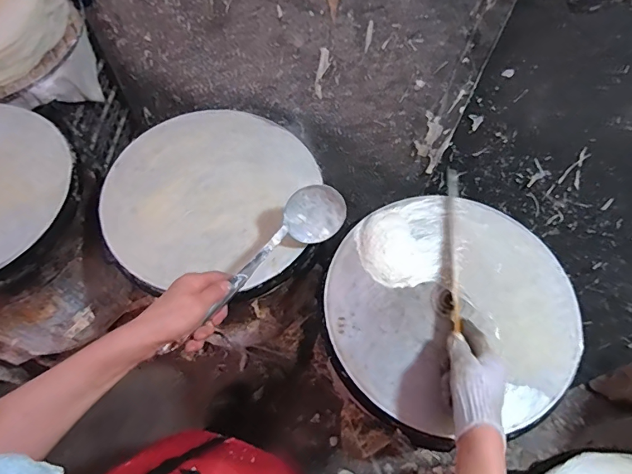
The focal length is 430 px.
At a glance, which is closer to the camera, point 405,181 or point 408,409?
point 408,409

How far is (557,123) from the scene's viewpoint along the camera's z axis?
0.729 metres

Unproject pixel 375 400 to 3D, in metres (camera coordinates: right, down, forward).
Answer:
(0.086, 0.239, 0.619)

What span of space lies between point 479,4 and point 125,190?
628 mm

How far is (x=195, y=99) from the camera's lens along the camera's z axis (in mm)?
1067

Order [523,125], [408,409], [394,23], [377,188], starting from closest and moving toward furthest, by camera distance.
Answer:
[408,409] → [394,23] → [523,125] → [377,188]

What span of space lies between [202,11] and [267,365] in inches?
44.24

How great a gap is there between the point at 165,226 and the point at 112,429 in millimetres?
1090

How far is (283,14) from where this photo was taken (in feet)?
2.507

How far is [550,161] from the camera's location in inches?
30.88

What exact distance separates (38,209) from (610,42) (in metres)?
0.902

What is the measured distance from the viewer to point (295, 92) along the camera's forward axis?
89.1 centimetres

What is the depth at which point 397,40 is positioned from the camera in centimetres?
69.4

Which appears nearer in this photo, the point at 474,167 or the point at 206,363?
the point at 474,167

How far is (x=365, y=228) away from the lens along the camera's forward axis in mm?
727

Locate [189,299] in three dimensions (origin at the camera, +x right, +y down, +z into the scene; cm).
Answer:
(-14.5, 7.2, 48.5)

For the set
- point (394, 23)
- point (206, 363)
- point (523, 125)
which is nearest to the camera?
point (394, 23)

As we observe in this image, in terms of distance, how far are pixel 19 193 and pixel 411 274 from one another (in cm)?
67.0

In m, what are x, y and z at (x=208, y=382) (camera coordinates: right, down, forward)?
(-0.382, 0.520, 1.506)

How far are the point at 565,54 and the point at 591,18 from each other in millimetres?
57

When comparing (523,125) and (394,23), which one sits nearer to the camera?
(394,23)

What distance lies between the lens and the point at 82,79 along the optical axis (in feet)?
3.347

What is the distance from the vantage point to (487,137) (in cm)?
81.7
